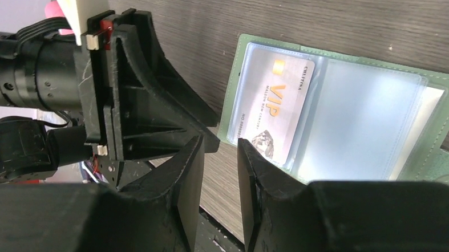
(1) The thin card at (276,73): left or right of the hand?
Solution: right
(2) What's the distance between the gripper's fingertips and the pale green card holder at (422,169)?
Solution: 0.128 m
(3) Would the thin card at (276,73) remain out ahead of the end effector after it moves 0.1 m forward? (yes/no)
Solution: no
